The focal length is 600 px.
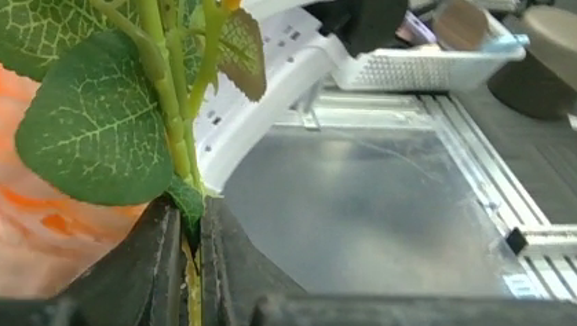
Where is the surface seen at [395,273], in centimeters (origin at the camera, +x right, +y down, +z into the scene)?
(12.4, 13.1, 74.6)

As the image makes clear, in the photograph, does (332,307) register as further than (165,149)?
No

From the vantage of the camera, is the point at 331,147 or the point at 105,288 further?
the point at 331,147

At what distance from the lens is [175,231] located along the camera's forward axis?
0.121 meters

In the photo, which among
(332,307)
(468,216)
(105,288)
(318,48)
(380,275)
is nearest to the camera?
(332,307)

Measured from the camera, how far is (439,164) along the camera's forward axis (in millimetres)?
930

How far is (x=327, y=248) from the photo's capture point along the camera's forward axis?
0.746 metres

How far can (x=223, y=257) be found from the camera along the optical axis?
0.098 metres

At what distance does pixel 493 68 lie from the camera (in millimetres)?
1054

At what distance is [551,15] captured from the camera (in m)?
2.760

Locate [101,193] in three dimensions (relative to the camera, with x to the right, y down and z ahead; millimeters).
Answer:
(-36, 6, 112)

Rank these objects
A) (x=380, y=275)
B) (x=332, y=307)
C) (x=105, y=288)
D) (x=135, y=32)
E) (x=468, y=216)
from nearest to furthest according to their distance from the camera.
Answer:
(x=332, y=307) < (x=105, y=288) < (x=135, y=32) < (x=380, y=275) < (x=468, y=216)

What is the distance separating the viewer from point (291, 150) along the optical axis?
0.866 m

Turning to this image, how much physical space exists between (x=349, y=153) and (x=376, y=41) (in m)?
0.355

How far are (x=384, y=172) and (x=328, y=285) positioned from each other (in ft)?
0.783

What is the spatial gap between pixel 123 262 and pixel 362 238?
693 millimetres

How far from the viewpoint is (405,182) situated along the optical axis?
0.878 meters

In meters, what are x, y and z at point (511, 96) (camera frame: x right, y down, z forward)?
(0.969, -0.297, 2.784)

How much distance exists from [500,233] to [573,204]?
1.653m

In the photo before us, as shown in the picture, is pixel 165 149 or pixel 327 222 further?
pixel 327 222

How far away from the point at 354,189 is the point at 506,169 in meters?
0.265

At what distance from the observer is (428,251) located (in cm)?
78.7

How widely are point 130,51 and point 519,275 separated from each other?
2.514 feet
